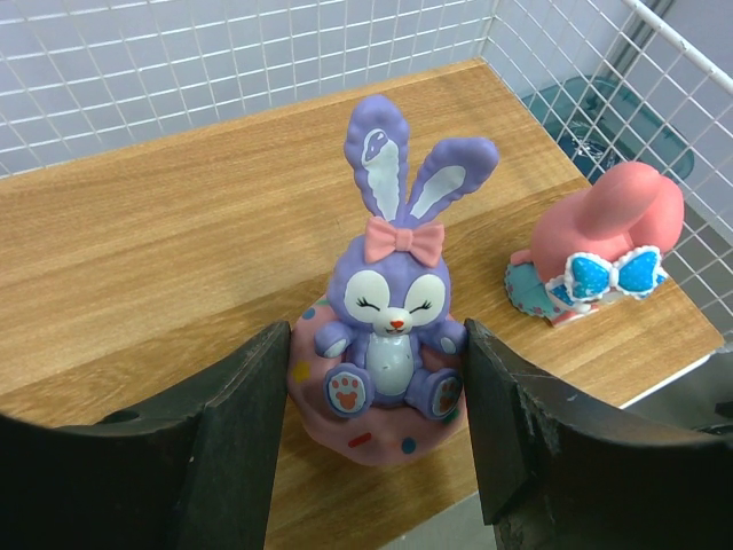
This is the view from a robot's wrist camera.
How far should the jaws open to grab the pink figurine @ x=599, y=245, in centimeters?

3.6 centimeters

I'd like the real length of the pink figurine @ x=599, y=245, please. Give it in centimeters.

6.8 centimeters

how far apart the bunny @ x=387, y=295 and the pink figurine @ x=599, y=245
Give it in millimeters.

67 millimeters

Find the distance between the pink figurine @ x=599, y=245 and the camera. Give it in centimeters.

13.4 centimeters

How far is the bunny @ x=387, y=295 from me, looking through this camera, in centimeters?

12.1 centimeters

